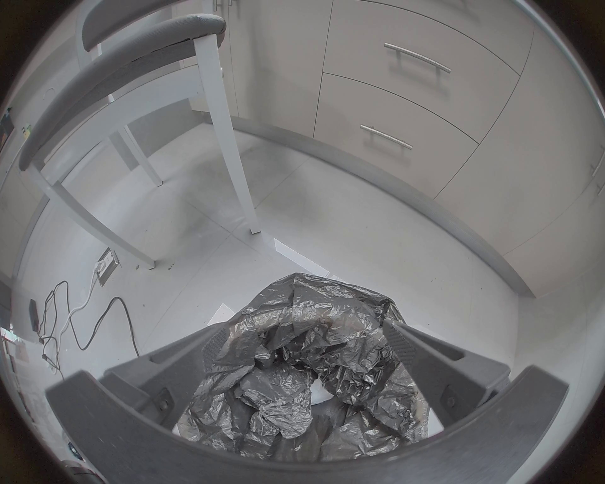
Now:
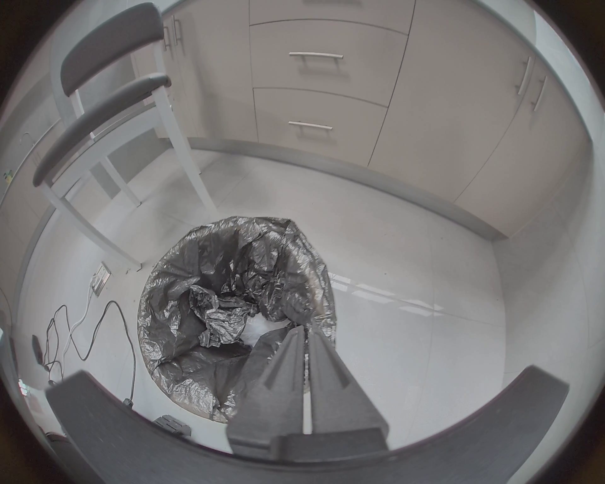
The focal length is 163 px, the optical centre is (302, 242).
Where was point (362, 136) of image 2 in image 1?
[441, 165]
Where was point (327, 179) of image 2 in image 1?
[383, 198]
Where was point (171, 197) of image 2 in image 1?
[199, 184]
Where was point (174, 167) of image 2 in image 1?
[206, 147]
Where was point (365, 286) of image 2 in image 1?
hidden
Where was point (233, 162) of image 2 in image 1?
[277, 154]
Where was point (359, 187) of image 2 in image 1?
[414, 215]
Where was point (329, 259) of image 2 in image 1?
hidden
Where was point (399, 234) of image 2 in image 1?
[446, 280]
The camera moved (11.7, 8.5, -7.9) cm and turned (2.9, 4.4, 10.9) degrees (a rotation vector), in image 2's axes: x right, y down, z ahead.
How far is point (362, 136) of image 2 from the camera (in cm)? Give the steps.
Same point in image 1: (441, 165)
Lens distortion: too large to triangulate
Depth ≈ 46.3 cm
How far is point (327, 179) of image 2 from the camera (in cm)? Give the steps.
Same point in image 1: (383, 198)
Lens distortion: too large to triangulate
Depth ≈ 67.4 cm
